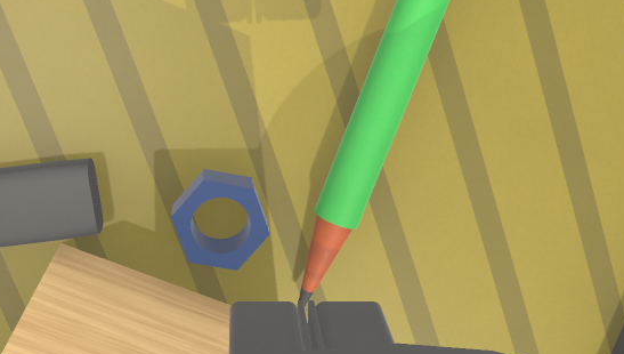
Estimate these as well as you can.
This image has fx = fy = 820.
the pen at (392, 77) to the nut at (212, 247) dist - 4.6 cm
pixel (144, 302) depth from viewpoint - 14.7 cm
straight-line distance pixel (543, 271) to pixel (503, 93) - 3.8 cm
